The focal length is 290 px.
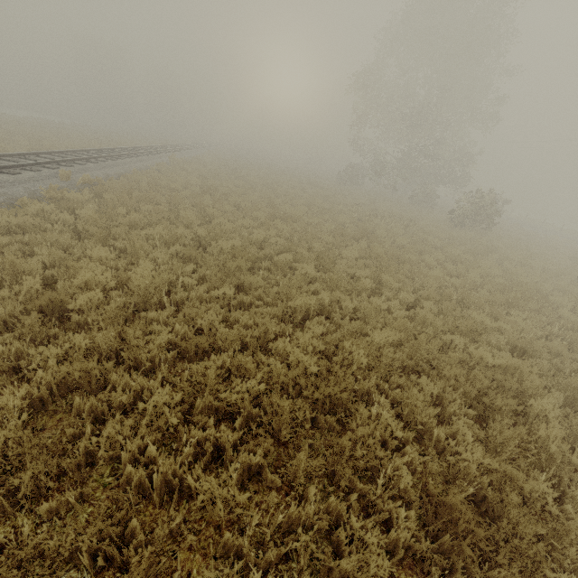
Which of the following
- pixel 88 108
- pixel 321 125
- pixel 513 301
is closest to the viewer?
pixel 513 301

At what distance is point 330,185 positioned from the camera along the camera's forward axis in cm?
3119

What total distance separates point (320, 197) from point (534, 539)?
20.2 metres

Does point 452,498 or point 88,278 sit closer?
point 452,498

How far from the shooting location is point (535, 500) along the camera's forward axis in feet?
12.2

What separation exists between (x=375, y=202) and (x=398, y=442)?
76.2ft

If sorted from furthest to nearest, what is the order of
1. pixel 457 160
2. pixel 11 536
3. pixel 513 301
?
pixel 457 160 > pixel 513 301 > pixel 11 536

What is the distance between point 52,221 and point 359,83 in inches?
1195

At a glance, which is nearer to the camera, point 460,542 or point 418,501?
point 460,542

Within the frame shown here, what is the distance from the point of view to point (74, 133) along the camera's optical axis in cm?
2700

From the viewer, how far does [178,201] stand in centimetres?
1221

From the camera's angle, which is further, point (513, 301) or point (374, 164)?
point (374, 164)

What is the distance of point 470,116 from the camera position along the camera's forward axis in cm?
2978

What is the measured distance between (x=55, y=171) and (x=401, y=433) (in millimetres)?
15566

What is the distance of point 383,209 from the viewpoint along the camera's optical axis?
2211 centimetres

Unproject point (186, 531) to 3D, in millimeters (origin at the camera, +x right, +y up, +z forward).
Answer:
(-999, -2363, 2816)

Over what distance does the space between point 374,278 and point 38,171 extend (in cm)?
1352
